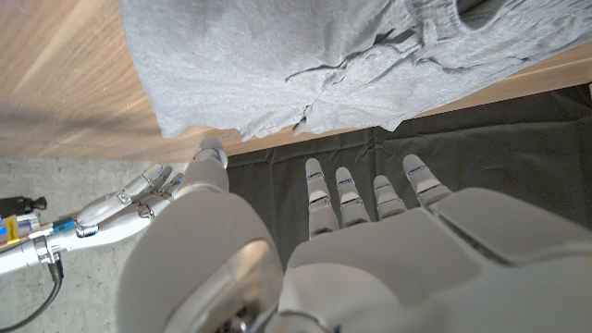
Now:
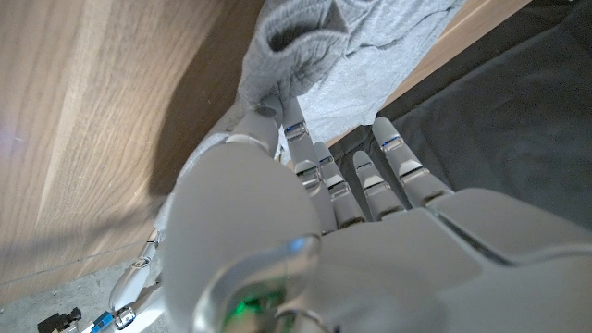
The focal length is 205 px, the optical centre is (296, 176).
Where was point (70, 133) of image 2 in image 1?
[81, 26]
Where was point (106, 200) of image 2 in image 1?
[95, 101]
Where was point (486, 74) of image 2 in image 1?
[493, 137]
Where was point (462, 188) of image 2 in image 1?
hidden
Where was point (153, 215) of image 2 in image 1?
[139, 132]
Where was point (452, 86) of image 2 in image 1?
[461, 134]
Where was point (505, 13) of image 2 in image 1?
[536, 91]
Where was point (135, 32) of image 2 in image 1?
out of view
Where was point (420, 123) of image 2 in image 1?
[419, 153]
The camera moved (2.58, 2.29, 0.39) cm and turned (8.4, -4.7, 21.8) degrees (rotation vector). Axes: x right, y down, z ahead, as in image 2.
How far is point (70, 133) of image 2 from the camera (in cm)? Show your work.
Match in image 1: (81, 26)
Lens distortion: small, but non-square pixels can throw off triangulation
Estimated depth ≈ 21.5 cm
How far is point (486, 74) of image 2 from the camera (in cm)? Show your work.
Match in image 1: (493, 137)
Lens distortion: small, but non-square pixels can throw off triangulation
Estimated depth ≈ 49.0 cm
